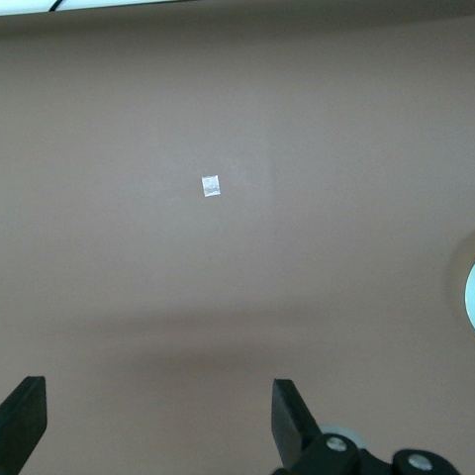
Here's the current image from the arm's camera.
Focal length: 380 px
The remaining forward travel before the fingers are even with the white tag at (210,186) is 42.8 cm.
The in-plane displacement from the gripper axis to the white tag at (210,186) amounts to 4.9 cm right and 10.9 cm up.
